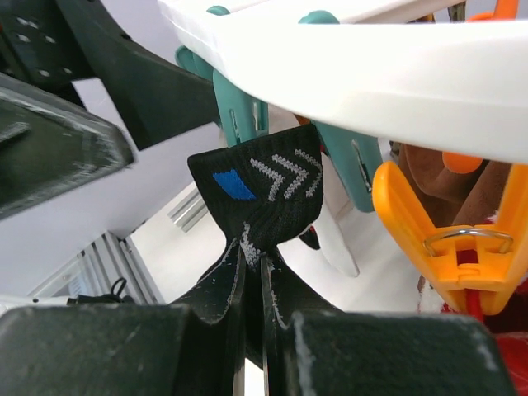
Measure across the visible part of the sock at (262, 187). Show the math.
Physical span ≈ 3.9 cm
Opposite edges: (250, 140), (278, 243)
Apparent span = √((278 − 250)² + (243 − 140)²) = 107 px
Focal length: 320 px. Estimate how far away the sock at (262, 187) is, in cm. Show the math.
Distance from the camera = focal length × physical span ÷ apparent span = 320 × 3.9 ÷ 107 = 11.7 cm
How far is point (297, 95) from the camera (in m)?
0.075
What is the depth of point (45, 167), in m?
0.108
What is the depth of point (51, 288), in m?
0.721
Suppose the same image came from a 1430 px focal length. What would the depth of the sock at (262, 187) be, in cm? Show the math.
Distance from the camera = focal length × physical span ÷ apparent span = 1430 × 3.9 ÷ 107 = 52.1 cm
